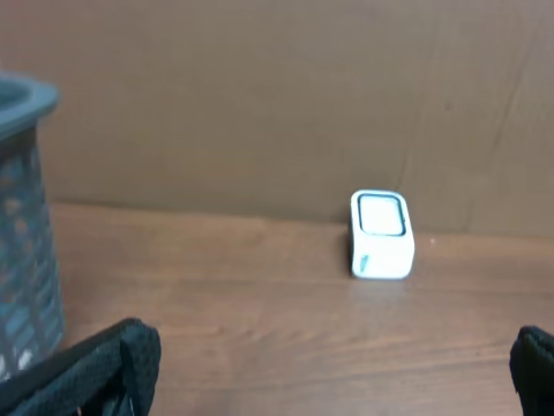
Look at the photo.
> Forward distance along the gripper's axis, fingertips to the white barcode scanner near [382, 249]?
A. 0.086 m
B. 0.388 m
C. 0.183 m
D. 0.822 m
B
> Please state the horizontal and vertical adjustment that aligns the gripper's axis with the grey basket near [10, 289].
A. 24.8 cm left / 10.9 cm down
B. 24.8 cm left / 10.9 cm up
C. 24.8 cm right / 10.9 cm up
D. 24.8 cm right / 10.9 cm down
A
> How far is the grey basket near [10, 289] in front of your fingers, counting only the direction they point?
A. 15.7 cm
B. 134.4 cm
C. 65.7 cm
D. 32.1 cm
A
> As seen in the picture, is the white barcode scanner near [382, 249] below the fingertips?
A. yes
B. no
B
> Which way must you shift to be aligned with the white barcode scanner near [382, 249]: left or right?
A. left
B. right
B
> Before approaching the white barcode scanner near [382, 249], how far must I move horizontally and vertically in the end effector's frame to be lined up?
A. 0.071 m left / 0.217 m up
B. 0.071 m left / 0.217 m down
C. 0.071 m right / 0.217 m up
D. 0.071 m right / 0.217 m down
D
